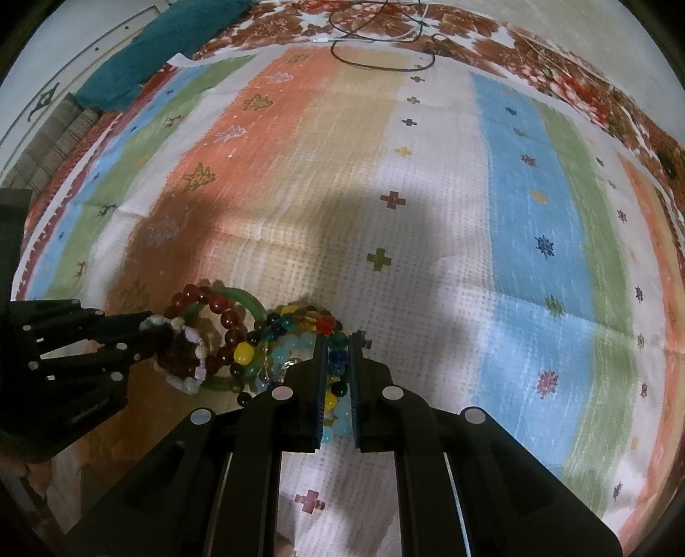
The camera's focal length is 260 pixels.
How much distance separates the camera from pixel x=315, y=119?
1. 24.1 centimetres 2. 81.5 centimetres 3. 13.1 centimetres 4. 44.3 centimetres
1.
How far is pixel x=315, y=119 to pixel x=151, y=108?
1. 8.5 centimetres 2. 37.0 centimetres 3. 17.8 centimetres 4. 77.1 centimetres
2.
Where along the depth axis is pixel x=260, y=151, counting from the camera?
1. 48.6 centimetres 2. 22.7 centimetres
2.
Estimate how far from the lens pixel x=354, y=218 is.
1. 6.0 centimetres 2. 3.4 centimetres 3. 10.7 centimetres 4. 19.1 centimetres
4.
Depth estimate for pixel x=151, y=108, please.
1. 31.5 centimetres 2. 18.1 centimetres 3. 54.6 centimetres 4. 10.5 centimetres
1.
Work out how far pixel x=260, y=151 is from pixel x=163, y=296.
1. 16.2 centimetres 2. 7.4 centimetres
1.
